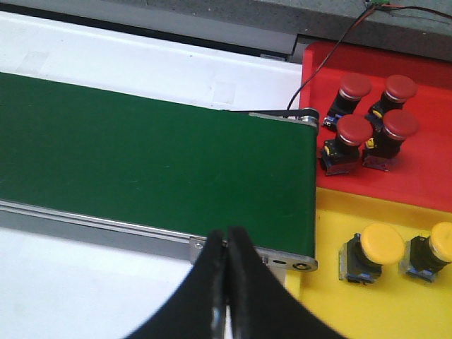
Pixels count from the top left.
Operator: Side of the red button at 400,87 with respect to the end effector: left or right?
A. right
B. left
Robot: A
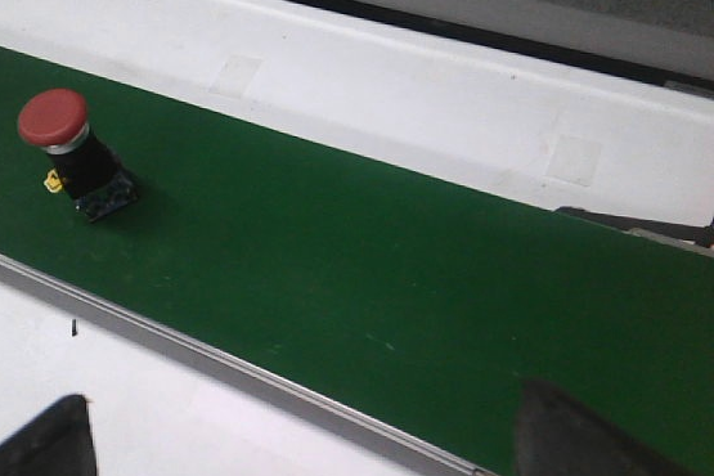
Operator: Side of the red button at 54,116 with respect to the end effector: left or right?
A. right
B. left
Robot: B
